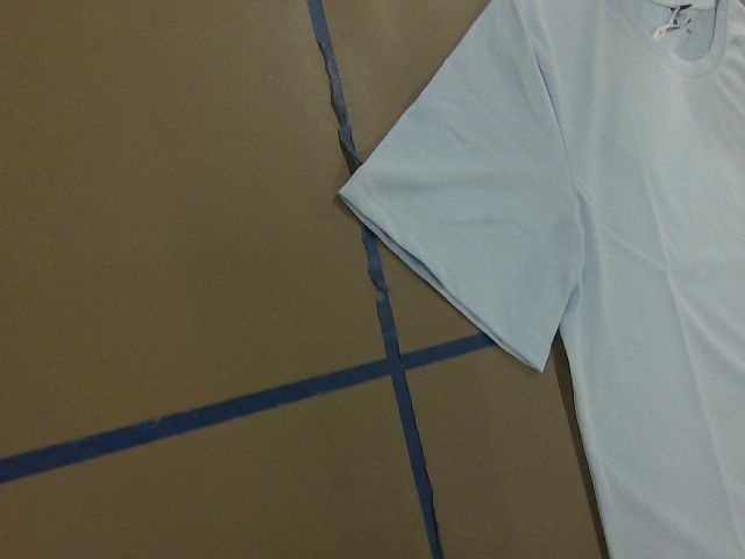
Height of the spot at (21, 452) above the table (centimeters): 0.0
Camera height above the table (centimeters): 28.1
